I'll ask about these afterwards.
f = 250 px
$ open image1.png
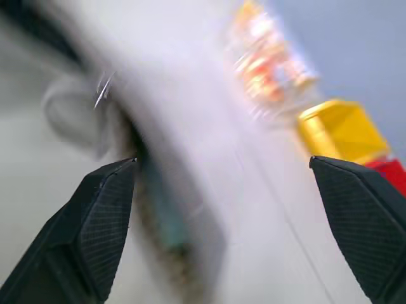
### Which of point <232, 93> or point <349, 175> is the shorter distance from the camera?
point <349, 175>

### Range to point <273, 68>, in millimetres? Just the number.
420

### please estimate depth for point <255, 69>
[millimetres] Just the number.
424

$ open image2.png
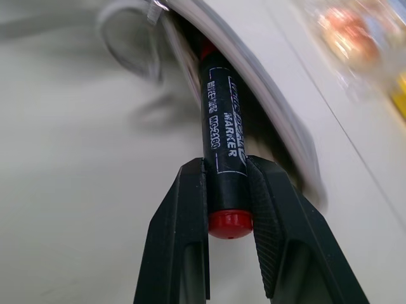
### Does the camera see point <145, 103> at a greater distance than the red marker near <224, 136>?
Yes.

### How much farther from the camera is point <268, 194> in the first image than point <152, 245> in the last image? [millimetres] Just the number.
267

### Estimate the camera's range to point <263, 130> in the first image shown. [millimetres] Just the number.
398

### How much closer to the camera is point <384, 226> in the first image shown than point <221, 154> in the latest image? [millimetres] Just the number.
35

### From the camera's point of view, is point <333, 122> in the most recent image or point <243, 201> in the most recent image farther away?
point <333, 122> in the most recent image

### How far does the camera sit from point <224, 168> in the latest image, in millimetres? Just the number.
92

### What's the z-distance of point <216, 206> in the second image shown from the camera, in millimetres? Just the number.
83

